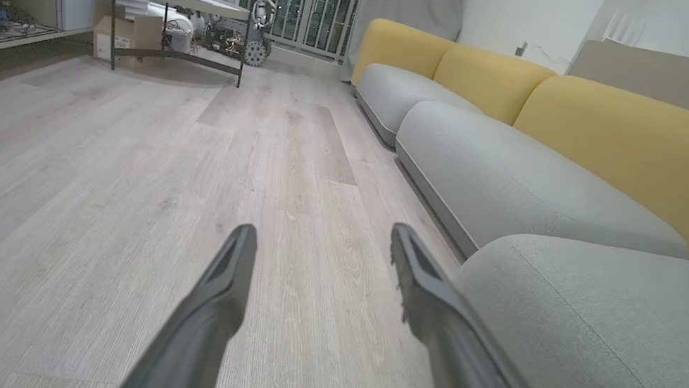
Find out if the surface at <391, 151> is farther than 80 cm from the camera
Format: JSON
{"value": true}

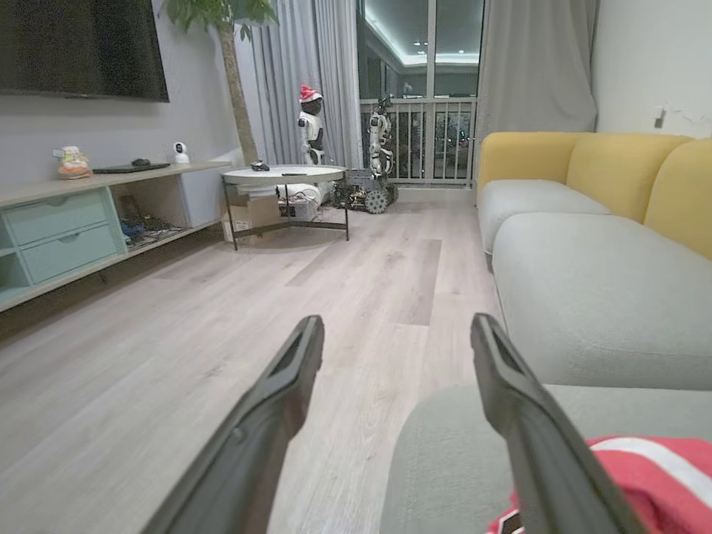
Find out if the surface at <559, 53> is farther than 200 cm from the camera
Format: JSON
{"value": true}

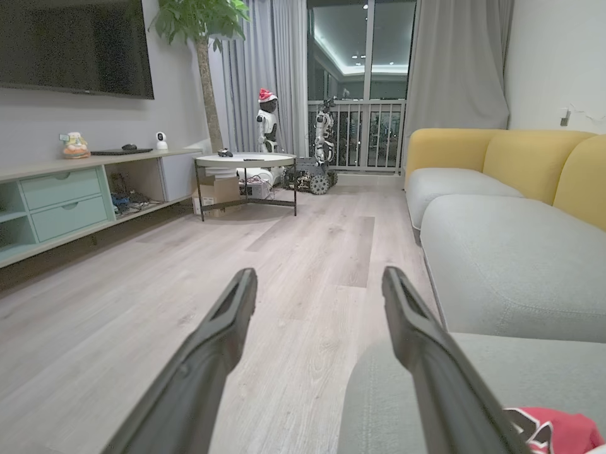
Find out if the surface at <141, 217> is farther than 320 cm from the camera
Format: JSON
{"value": false}

